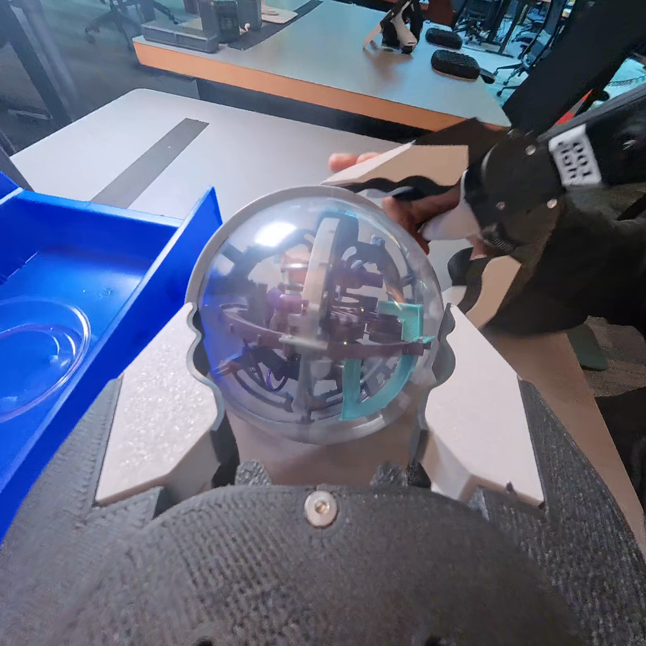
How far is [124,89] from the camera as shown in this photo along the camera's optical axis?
220.7 cm

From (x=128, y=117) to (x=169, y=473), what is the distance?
2.181 feet

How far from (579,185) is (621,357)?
174.2cm

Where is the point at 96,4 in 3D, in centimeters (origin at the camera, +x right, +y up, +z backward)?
(-274.1, 385.1, -327.4)

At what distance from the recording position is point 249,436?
0.706ft

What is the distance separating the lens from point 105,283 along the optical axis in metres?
0.278

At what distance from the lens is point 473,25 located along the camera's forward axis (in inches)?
177.74

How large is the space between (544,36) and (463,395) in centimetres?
504.9

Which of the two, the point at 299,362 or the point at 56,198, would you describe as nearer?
the point at 299,362

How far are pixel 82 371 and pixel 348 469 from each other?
0.598 ft

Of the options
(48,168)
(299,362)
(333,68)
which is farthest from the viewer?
(333,68)

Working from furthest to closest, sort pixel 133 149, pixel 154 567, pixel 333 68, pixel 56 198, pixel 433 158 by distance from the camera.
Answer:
pixel 333 68 → pixel 133 149 → pixel 56 198 → pixel 433 158 → pixel 154 567

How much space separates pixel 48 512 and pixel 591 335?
609mm

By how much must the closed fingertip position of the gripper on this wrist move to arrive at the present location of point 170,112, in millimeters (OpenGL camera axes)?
(-291, 386, -364)

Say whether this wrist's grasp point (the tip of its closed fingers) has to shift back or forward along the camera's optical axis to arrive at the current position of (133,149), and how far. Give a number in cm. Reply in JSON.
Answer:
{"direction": "forward", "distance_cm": 27.5}

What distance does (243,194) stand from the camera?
0.398 metres

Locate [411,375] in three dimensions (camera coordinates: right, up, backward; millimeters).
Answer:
(45, -27, -138)

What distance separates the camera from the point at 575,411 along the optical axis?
0.874 feet

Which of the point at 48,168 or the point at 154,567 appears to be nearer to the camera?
the point at 154,567

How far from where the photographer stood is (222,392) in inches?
5.39

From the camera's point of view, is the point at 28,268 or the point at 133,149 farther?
the point at 133,149

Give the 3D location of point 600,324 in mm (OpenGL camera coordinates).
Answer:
(1451, -10, -1419)

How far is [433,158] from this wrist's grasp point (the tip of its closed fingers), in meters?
0.120

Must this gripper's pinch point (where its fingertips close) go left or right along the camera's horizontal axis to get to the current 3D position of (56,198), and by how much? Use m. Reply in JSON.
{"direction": "left", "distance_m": 0.262}

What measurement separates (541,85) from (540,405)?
4.325 feet

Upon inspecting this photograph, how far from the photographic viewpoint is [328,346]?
0.400ft

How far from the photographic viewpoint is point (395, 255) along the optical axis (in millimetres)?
139
